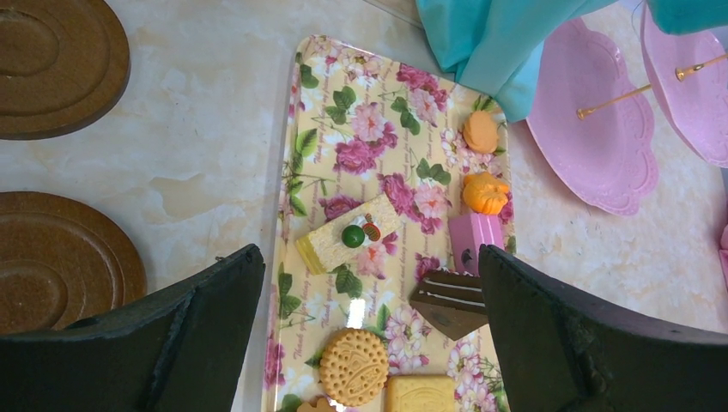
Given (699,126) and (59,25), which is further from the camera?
(699,126)

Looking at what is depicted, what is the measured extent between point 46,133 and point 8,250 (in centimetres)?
6.4

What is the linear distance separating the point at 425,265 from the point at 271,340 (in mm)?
131

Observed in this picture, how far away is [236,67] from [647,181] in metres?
0.504

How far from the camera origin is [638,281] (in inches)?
17.20

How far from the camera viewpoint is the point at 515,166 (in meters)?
0.382

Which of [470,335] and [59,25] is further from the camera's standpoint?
[470,335]

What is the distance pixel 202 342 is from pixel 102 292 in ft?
0.454

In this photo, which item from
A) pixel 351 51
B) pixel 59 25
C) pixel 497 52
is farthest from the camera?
pixel 351 51

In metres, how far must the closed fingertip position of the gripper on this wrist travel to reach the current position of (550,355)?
0.076

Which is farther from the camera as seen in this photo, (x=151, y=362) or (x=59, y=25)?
(x=59, y=25)

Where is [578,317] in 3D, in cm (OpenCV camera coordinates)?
(4.4, 2.4, 7.8)

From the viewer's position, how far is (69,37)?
214mm

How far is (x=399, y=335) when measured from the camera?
0.273 m

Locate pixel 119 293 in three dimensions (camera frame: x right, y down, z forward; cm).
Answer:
(-13.4, 4.7, 19.7)

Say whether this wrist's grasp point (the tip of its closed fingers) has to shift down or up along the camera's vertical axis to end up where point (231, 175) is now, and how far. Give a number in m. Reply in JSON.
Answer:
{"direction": "up", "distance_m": 0.040}

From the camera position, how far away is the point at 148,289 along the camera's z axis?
212 mm

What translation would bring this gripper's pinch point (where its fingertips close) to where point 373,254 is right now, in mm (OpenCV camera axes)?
(3, 17, 128)

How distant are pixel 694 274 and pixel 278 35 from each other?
60.2 cm

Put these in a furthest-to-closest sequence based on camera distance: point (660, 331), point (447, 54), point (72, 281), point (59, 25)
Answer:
point (447, 54)
point (59, 25)
point (72, 281)
point (660, 331)

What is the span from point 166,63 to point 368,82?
15.2cm

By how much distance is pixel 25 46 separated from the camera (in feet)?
0.677

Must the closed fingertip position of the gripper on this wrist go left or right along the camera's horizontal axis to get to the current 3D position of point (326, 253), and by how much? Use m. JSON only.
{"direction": "left", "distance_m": 0.027}

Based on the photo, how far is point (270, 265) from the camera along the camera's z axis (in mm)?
244

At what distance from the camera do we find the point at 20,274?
18.2cm

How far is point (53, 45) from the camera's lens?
0.212m

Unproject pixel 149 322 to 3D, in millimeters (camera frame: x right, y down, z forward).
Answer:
(-45, 24, 76)
